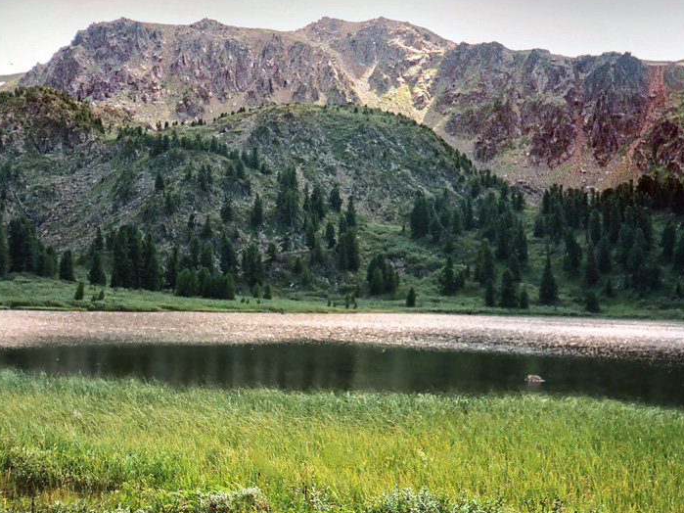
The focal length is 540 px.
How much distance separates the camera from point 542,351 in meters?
78.0

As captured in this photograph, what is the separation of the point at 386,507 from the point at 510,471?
5567mm

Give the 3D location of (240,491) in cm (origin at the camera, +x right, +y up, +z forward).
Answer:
(-225, -522, 1202)

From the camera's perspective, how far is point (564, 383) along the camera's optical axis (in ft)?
174

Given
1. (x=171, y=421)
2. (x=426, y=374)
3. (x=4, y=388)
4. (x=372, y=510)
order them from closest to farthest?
(x=372, y=510) → (x=171, y=421) → (x=4, y=388) → (x=426, y=374)

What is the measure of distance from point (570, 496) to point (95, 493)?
11701mm

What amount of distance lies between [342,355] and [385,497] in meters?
58.7

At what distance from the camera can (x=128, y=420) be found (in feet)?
81.4

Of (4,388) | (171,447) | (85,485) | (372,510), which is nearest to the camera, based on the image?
(372,510)

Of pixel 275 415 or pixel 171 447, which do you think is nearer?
pixel 171 447

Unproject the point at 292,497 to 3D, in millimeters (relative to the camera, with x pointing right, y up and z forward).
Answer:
(-1152, -5581, 12556)

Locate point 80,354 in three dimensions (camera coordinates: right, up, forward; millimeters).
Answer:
(-29536, -11197, 61256)

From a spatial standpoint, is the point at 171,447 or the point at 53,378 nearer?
the point at 171,447

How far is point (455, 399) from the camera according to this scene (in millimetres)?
36410

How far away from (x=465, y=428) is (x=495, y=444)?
4.32 meters

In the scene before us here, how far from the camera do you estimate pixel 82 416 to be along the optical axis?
83.5 feet

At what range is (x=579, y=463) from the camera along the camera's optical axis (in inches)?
689

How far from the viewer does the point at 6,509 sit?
446 inches

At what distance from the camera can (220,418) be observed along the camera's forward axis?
25.6 metres

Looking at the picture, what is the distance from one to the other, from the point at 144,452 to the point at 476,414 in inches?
796

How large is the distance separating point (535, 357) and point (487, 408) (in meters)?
41.3

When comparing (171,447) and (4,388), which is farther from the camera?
(4,388)

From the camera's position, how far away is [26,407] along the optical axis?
26.0 m
